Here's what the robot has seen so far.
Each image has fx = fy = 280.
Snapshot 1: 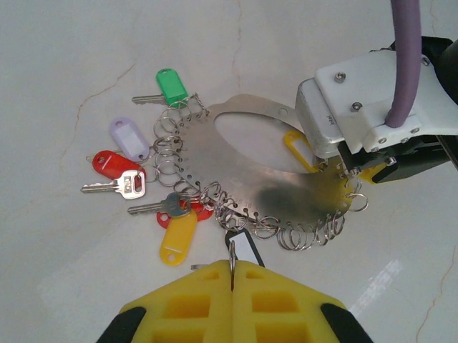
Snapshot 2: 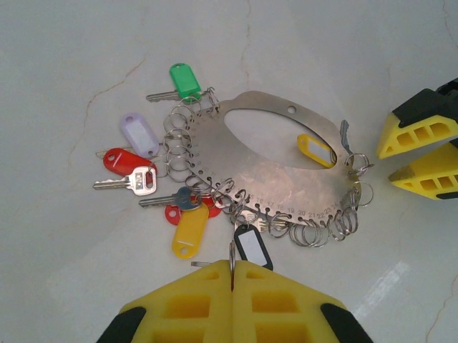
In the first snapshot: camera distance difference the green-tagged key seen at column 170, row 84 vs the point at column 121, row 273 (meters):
0.057
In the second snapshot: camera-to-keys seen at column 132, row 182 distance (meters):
0.242
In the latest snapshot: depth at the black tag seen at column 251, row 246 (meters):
0.234
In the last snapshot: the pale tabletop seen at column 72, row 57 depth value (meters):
0.279
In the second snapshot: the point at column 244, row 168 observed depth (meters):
0.255
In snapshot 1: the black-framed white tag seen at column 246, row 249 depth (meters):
0.237
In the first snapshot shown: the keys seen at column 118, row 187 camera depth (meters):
0.241
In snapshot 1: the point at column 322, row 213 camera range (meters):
0.253
